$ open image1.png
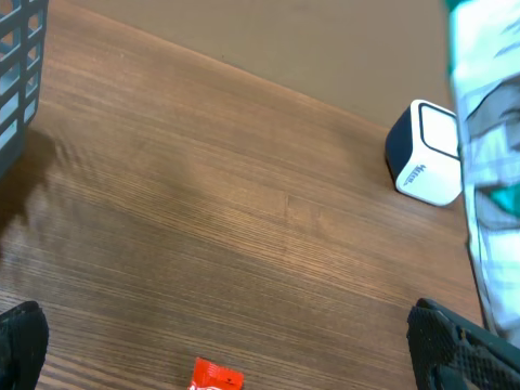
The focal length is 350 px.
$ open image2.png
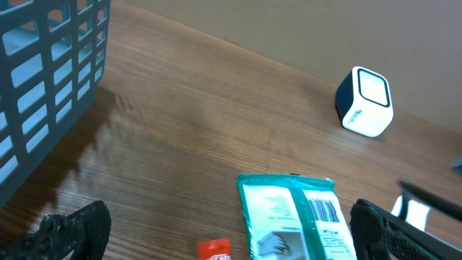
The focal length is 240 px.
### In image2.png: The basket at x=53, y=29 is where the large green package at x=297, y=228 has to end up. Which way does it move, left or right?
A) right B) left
B)

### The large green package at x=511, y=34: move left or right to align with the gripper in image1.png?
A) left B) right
A)

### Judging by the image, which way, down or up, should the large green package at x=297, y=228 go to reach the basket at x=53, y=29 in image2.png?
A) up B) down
A)

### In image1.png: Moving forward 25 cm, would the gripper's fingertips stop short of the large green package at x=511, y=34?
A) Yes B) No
B)

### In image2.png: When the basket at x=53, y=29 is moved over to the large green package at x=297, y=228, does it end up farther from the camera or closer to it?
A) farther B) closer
A)

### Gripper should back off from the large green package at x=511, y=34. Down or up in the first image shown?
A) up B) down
B)

